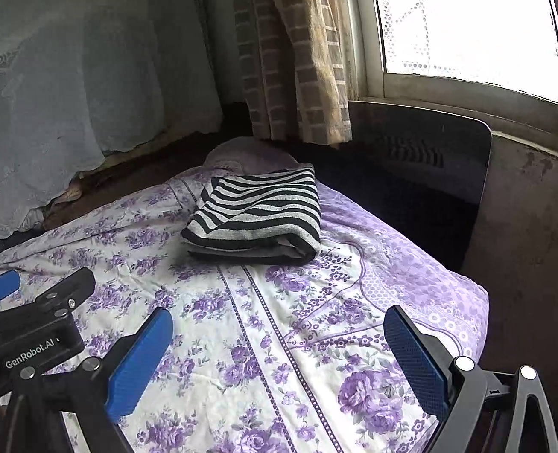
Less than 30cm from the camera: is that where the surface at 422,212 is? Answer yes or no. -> No.
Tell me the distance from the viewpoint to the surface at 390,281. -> 30.2cm from the camera.
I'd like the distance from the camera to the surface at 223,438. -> About 17.1cm.
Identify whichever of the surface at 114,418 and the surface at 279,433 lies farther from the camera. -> Probably the surface at 279,433.
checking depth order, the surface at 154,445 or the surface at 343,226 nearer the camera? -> The surface at 154,445 is closer to the camera.
